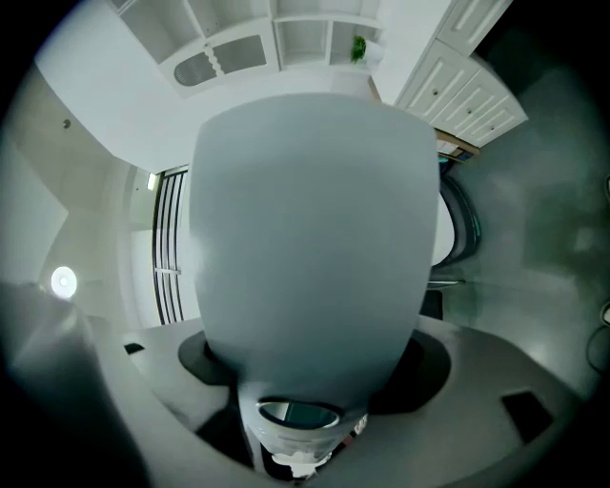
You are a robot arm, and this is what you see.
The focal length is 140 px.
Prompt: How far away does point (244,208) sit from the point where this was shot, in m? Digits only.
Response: 0.047

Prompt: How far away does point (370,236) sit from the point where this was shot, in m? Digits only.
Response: 0.045

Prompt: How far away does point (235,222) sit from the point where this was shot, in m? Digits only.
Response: 0.048

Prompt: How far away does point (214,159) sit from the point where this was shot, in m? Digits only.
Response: 0.046

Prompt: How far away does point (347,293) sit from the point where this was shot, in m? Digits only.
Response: 0.047

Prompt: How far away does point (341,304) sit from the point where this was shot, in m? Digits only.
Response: 0.048

